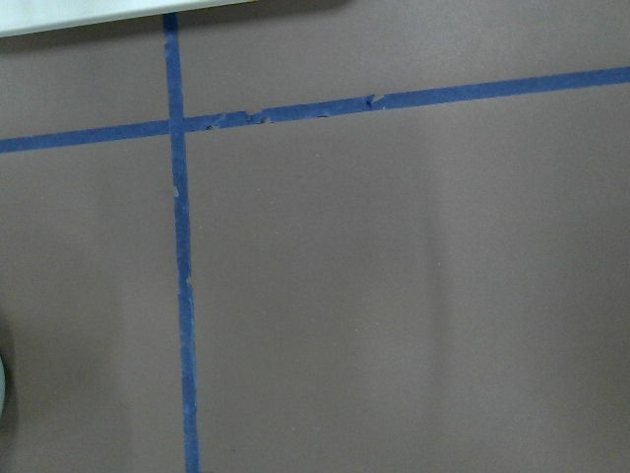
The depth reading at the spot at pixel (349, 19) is 29.9 cm.
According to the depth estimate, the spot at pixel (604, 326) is 27.3 cm from the camera.
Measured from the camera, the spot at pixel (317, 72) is 29.9 cm away.
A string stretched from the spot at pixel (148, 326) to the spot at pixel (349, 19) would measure 24.2 cm.
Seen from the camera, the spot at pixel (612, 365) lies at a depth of 27.1 cm.
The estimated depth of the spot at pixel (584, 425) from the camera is 27.1 cm.
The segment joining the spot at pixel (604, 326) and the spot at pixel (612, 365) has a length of 2.3 cm.
